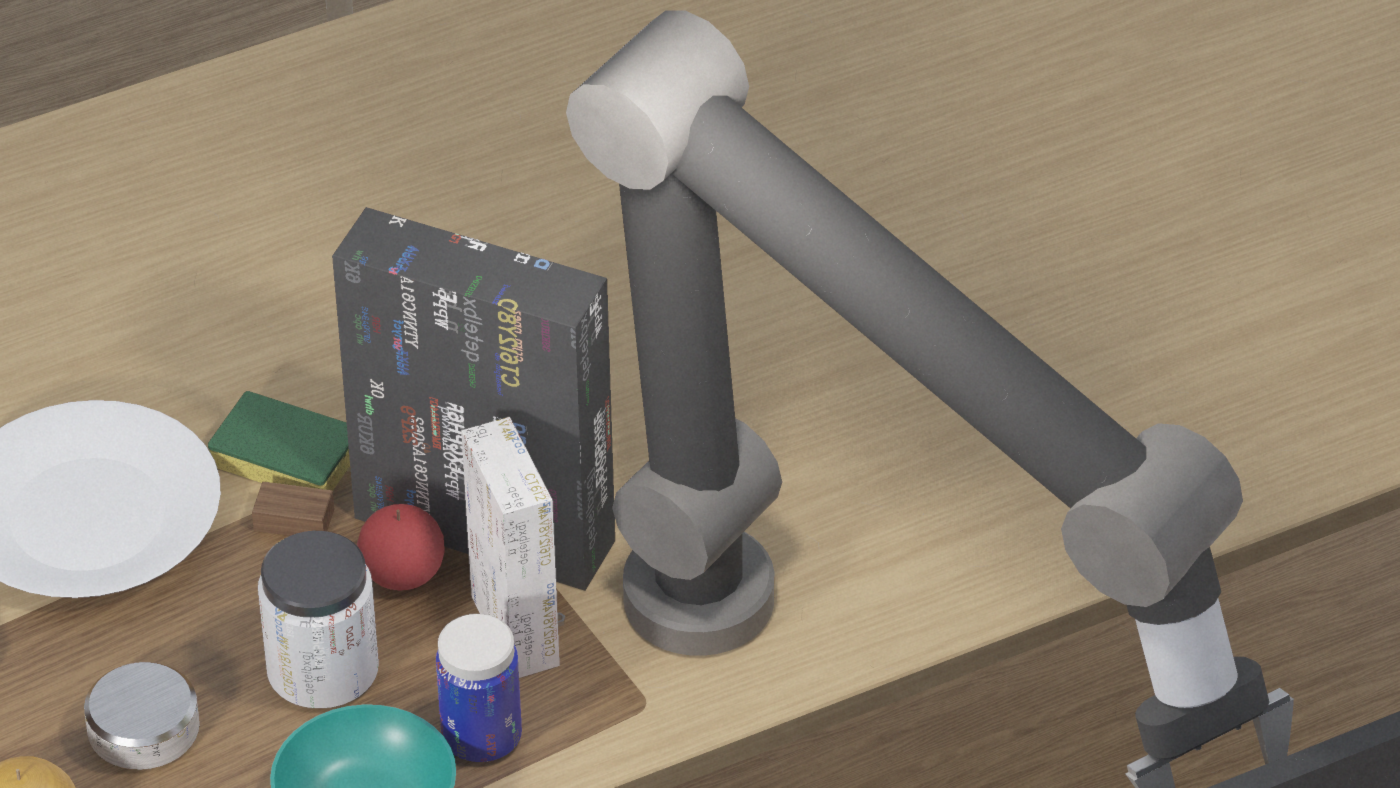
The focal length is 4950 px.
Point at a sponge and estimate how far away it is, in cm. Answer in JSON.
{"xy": [281, 444], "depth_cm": 394.6}
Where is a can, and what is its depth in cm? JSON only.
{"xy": [141, 715], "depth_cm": 373.6}
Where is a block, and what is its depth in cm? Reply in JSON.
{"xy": [292, 509], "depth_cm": 390.0}
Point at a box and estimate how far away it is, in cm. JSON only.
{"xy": [511, 541], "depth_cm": 369.4}
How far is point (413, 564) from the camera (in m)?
3.83
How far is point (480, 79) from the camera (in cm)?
428.9
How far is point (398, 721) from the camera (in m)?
3.74
